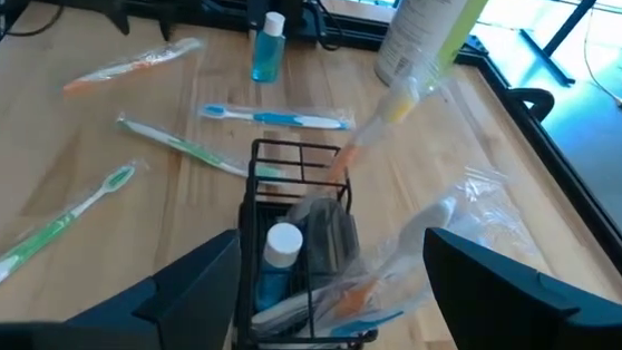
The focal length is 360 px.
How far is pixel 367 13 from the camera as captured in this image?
2.245ft

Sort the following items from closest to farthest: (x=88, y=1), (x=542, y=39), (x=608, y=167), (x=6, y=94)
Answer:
(x=6, y=94)
(x=88, y=1)
(x=608, y=167)
(x=542, y=39)

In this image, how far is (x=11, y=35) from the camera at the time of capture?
439mm

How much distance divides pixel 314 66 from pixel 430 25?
0.560 ft

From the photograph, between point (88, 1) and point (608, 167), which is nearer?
point (88, 1)

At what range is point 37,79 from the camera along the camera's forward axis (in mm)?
400

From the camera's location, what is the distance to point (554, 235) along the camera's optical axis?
0.435m

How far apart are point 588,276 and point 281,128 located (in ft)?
1.270

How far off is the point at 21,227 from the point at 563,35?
353.0cm

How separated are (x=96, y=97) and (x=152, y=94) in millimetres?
60

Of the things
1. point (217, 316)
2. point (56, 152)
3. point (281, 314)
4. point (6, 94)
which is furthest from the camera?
point (6, 94)

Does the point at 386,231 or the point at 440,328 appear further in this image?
the point at 386,231

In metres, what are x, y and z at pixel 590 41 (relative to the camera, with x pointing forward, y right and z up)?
(3.217, 2.465, 1.176)

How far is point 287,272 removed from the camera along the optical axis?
0.231m

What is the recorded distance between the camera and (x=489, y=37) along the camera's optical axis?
2890 millimetres

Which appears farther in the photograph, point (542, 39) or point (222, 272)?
point (542, 39)

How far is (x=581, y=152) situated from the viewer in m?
2.106

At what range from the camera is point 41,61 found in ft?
1.378

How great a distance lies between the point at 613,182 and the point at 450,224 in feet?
7.985

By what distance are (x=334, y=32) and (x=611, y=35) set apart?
3.963 m

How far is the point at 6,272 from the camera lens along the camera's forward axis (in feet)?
0.868

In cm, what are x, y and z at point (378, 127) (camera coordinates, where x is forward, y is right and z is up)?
(23.7, 4.4, 3.1)

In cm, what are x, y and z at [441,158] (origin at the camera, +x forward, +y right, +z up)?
(47.9, 17.2, 2.1)
